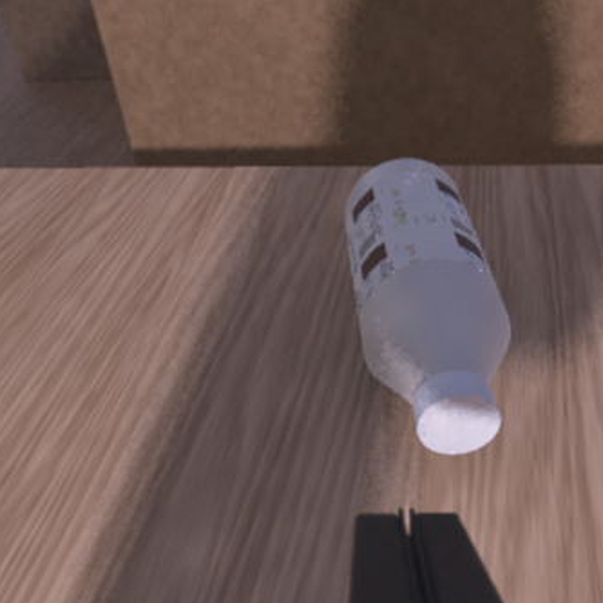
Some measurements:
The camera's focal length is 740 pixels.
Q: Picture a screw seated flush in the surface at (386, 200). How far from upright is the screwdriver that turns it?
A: 22°
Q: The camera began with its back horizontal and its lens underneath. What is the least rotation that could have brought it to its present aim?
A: 55°
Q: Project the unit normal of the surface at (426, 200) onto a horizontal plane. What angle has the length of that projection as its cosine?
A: 78°
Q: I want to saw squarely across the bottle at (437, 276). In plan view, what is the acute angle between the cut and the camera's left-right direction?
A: 3°
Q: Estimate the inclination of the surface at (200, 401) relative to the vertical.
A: 90°
